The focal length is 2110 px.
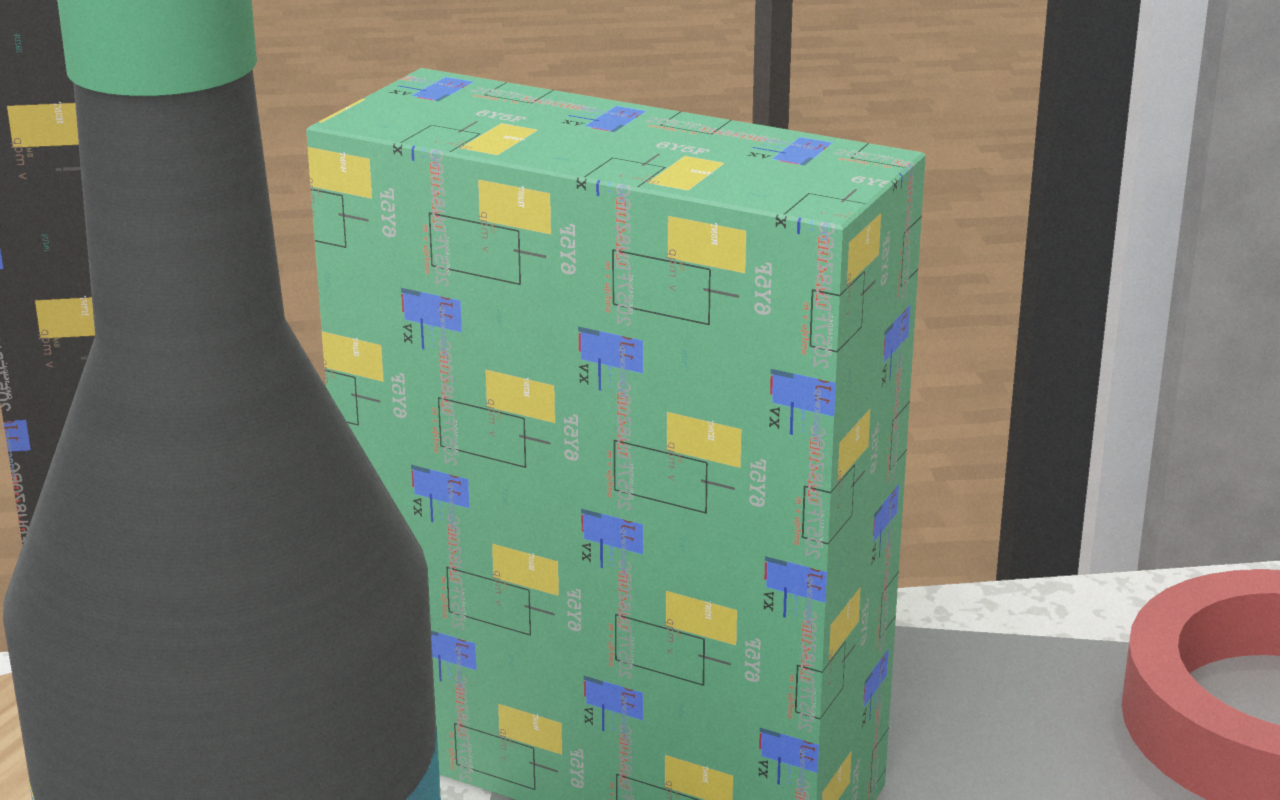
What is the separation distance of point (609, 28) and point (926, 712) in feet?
12.731

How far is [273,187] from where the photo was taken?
11.915 ft

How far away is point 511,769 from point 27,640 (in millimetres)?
275

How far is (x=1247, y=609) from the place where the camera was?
2.247 feet

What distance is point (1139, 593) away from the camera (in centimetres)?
73.0

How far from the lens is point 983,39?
437.3cm

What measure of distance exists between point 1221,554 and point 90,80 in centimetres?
162.8

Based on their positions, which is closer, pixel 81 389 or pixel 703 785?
pixel 81 389

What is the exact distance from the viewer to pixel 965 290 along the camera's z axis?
3245 mm

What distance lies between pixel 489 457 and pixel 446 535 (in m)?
0.032

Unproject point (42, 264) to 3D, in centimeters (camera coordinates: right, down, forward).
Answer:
(-53.4, -12.1, 188.8)

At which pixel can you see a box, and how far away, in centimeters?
[631,428], 54.9 centimeters

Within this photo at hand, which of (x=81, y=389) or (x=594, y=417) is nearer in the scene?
(x=81, y=389)

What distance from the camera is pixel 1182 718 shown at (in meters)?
0.624

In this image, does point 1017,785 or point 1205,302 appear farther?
point 1205,302

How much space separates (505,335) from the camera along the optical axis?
0.555 metres

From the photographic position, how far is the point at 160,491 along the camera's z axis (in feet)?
1.144

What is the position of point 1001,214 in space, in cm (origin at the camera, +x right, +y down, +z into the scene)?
(60.2, -30.9, 352.0)
